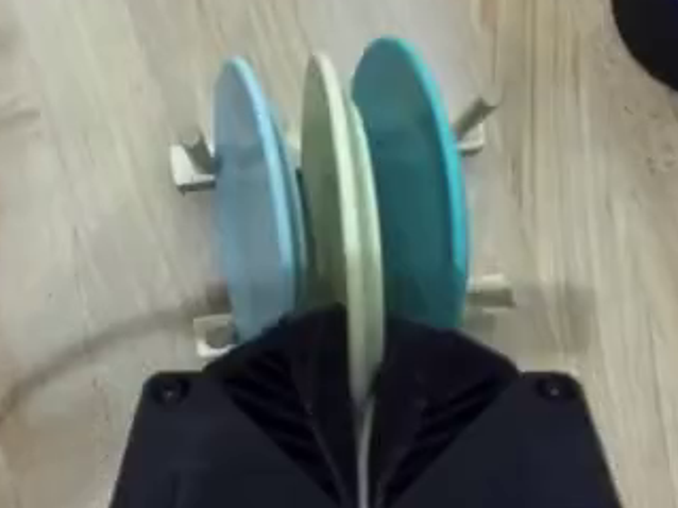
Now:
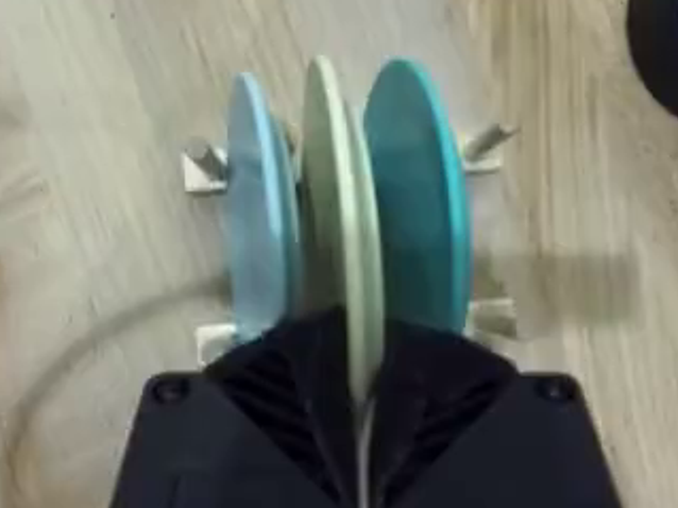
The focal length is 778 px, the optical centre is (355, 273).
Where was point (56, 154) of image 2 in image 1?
[47, 80]
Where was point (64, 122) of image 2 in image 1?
[57, 49]
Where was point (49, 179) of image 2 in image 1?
[39, 105]
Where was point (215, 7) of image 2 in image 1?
out of view
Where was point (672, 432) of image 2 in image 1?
[642, 385]
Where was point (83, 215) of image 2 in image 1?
[71, 143]
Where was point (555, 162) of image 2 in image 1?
[539, 116]
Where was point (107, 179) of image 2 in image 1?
[97, 108]
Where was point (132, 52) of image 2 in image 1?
out of view
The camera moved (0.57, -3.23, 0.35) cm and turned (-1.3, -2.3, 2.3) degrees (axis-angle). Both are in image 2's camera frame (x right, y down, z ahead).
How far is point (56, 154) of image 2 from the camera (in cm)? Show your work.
In image 1: (47, 80)
Lens distortion: small
Without the rotation = (47, 80) rotated by (1.3, 2.3, -2.3) degrees = (73, 76)
Shift in y = 76 − 154 = -78 px
Pixels from centre = 76 − 273 = -197 px
Depth = (focal length × move down − pixels from centre × move ahead) / shift = (778 × (-3.23) − (-197) × 0.35) / (-78) = (-2512.94 − (-68.95)) / (-78) = -2443.99 / (-78) = 31.3 cm
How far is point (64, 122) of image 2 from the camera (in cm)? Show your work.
In image 1: (57, 49)
Lens distortion: small
Without the rotation = (57, 49) rotated by (1.3, 2.3, -2.3) degrees = (81, 45)
Shift in y = 45 − 122 = -77 px
Pixels from centre = 45 − 273 = -228 px
Depth = (focal length × move down − pixels from centre × move ahead) / shift = (778 × (-3.23) − (-228) × 0.35) / (-77) = (-2512.94 − (-79.8)) / (-77) = -2433.14 / (-77) = 31.6 cm
